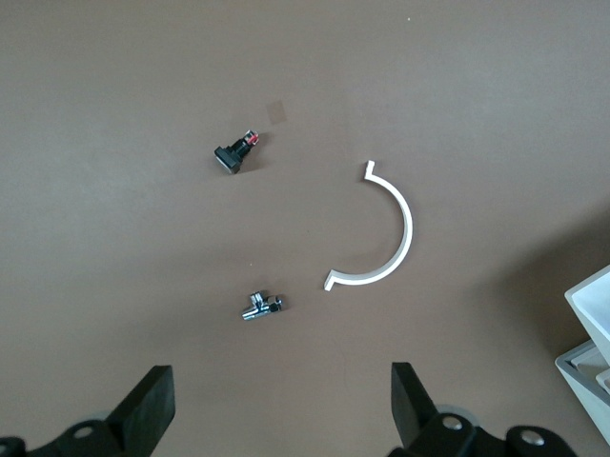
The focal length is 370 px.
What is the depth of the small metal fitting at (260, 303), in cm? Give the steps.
Real size ≈ 3.5 cm
Endpoints: (257, 291), (263, 314)
Size in pixels = sqrt((263 - 257)^2 + (314 - 291)^2) = 24 px
Distance from the camera = focal length * real size / size in pixels = 370 * 3.5 / 24 = 54.0 cm
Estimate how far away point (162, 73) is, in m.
0.513
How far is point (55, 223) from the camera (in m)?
0.557
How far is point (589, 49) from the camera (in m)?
0.475
